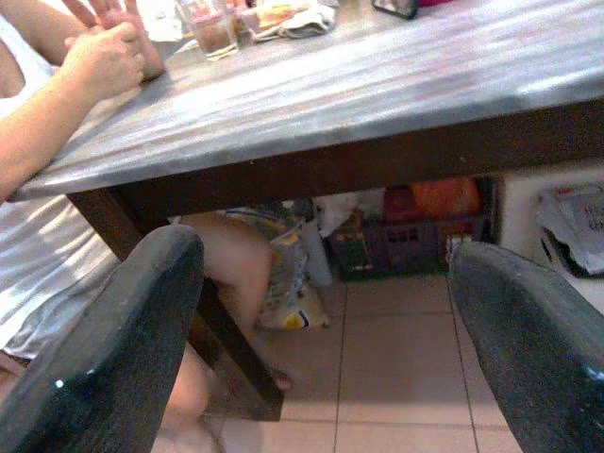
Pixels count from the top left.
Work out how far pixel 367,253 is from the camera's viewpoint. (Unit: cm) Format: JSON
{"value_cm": 105.3}
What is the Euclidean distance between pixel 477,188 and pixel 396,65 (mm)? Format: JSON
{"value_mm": 640}
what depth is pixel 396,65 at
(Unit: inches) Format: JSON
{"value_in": 15.1}
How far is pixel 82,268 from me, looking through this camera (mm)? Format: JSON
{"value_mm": 626}
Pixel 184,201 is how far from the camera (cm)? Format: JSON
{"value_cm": 44.0}
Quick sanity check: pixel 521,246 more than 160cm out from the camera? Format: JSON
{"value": false}
